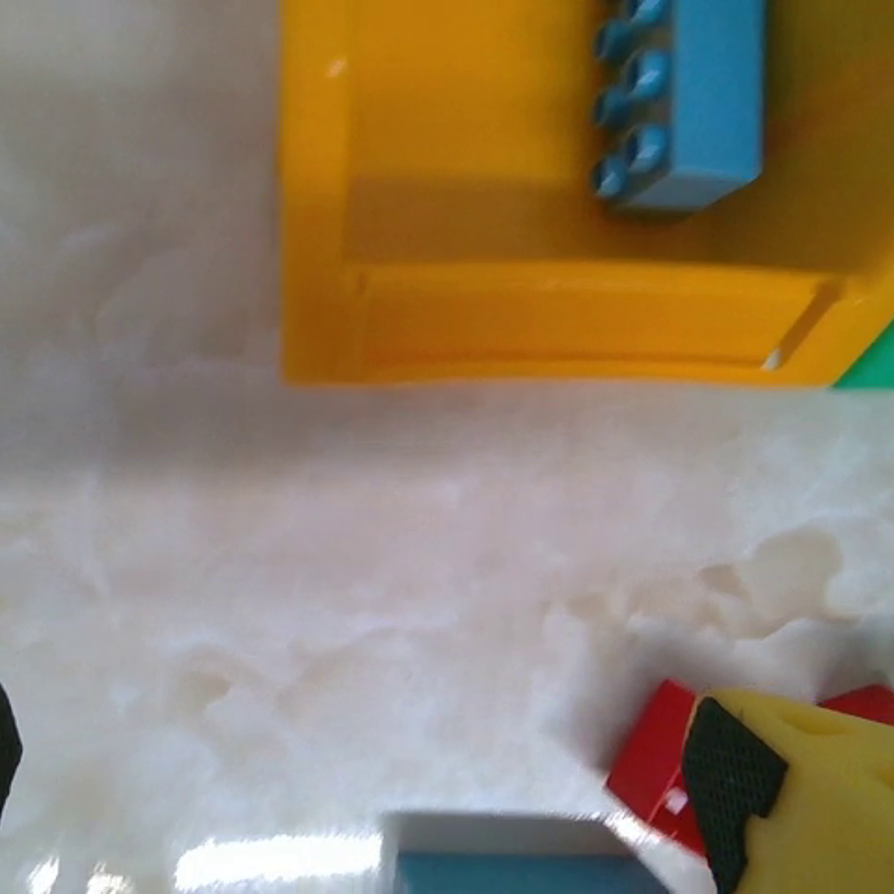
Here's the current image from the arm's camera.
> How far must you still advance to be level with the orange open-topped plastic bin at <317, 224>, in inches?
Still 2.0 in.
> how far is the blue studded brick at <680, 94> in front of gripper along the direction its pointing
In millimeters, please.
Roughly 100 mm ahead of the tips.
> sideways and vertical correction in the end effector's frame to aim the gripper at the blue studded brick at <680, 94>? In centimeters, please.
The alignment correction needed for the blue studded brick at <680, 94> in the gripper frame is 6.9 cm right and 7.3 cm up.
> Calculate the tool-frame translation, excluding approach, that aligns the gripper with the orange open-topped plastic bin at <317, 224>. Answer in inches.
The gripper should go 0.2 in left and 2.1 in up.
